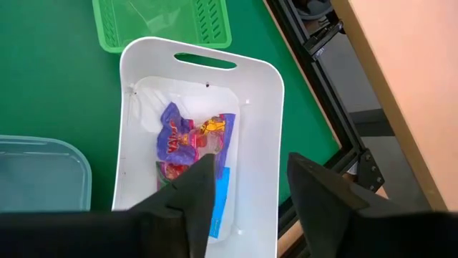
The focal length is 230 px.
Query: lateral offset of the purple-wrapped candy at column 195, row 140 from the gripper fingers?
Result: 4.4 centimeters to the left
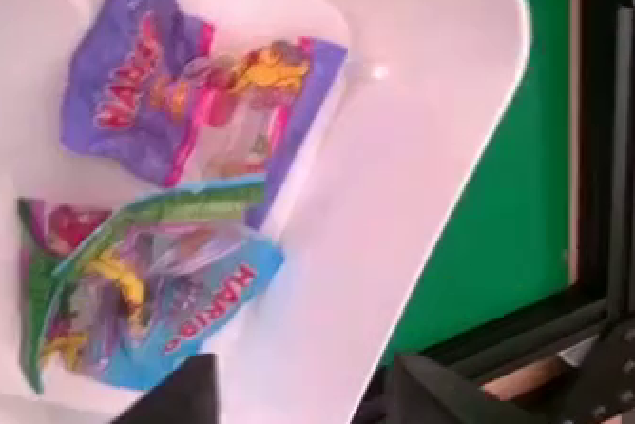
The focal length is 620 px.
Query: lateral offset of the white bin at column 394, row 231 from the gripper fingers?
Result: 3.7 centimeters to the right
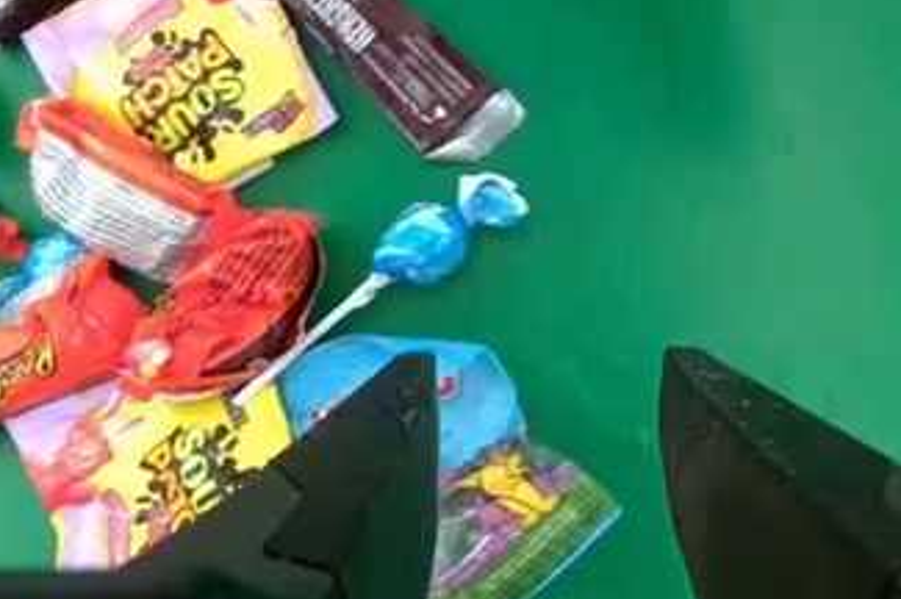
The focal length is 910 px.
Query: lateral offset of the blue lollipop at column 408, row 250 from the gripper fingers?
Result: 2.4 centimeters to the left
